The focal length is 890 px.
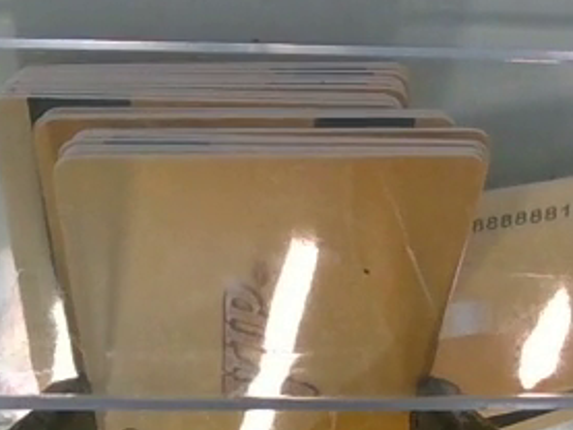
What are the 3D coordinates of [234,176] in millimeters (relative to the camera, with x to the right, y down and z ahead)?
(-7, -5, 113)

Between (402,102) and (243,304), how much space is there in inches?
1.41

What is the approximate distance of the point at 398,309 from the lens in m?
0.13

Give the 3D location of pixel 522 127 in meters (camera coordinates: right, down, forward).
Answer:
(0.036, -0.013, 0.138)

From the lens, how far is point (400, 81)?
0.12 m

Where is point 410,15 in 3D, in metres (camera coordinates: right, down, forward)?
(0.017, -0.027, 0.125)

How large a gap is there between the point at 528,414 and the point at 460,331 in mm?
40

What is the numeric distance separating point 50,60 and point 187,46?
0.02m

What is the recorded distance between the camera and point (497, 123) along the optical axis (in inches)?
5.42

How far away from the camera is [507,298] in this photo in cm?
15.4

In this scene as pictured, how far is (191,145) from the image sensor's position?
0.11 m

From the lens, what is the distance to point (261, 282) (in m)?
0.12

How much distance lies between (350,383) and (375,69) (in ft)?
0.16

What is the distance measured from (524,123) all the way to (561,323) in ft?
0.13

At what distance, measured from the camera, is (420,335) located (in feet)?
0.44

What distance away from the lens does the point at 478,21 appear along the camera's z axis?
0.416ft

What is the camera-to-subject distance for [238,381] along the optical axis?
137 mm
